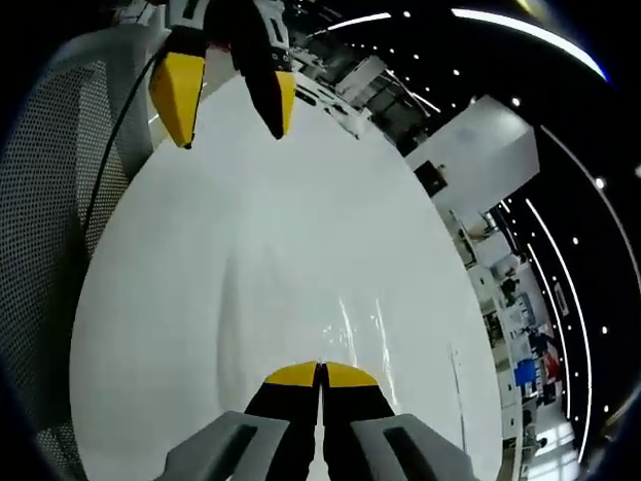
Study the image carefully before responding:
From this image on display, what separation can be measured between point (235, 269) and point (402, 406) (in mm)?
267

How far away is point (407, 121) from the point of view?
15.091 feet

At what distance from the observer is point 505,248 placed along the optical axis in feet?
5.472

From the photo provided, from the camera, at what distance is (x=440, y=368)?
31.5cm

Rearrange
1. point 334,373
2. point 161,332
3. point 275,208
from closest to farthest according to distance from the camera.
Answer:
point 334,373 < point 161,332 < point 275,208

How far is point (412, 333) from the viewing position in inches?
12.17

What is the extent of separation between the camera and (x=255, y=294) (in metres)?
0.184

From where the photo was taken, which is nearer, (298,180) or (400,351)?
(400,351)

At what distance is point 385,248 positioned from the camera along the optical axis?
1.310ft

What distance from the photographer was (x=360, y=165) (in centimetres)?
59.9

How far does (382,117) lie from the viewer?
15.686 ft

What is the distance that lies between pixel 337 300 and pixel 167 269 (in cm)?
18.3

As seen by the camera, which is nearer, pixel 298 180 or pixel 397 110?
pixel 298 180

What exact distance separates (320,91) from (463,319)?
4.073 feet

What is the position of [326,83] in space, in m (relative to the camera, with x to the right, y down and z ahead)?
(0.160, -3.957, 4.436)

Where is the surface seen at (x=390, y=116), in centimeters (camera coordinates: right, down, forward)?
(177.1, -318.9, 471.3)

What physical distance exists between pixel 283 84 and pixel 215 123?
232 mm
